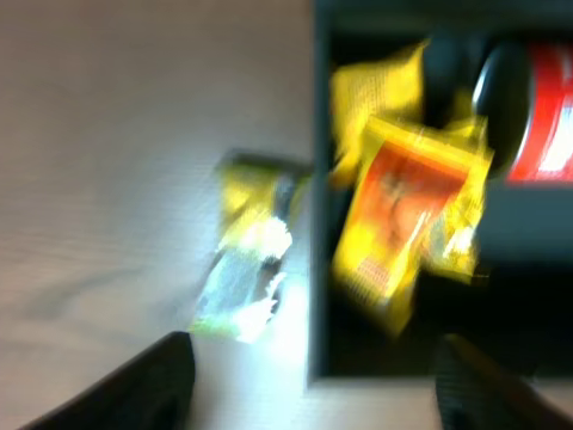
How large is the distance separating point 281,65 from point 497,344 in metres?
0.20

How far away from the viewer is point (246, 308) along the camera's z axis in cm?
25.6

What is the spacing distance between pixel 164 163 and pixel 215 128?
4.0 cm

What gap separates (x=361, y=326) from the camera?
0.24 m

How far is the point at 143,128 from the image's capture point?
24.2 centimetres

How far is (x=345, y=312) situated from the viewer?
241 millimetres

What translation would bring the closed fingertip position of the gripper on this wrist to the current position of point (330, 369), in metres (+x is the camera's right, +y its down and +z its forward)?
(0.019, 0.053, 0.120)

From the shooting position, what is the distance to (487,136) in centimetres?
19.0

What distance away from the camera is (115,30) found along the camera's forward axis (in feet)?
0.73

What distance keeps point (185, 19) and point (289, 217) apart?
0.13 meters

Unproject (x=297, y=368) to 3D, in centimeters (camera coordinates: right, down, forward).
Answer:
(0.9, 11.9, 29.9)

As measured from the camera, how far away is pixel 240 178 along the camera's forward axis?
242 mm

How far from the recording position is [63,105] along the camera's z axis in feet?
0.79

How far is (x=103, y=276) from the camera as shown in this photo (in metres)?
0.28

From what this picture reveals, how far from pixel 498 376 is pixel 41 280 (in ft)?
1.01

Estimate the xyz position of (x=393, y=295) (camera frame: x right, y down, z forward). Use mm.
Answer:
(62, 47, 222)

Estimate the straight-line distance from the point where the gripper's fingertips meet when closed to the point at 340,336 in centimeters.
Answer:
14.9

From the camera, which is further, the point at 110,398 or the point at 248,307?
the point at 248,307

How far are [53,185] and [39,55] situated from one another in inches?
3.11

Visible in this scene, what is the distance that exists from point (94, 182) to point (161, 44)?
0.10 metres

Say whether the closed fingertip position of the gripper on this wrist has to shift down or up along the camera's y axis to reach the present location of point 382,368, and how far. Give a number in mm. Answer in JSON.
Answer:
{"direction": "down", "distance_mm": 51}

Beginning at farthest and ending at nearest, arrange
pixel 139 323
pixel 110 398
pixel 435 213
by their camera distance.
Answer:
pixel 139 323, pixel 435 213, pixel 110 398

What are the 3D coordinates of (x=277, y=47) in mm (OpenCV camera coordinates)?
(-5, -95, 220)

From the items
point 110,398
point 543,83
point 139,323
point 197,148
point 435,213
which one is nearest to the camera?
point 110,398

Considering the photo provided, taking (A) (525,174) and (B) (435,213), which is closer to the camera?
(A) (525,174)

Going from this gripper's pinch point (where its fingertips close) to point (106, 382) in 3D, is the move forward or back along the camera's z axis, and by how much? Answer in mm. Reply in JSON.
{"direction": "back", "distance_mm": 26}

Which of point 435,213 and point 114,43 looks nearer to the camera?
point 435,213
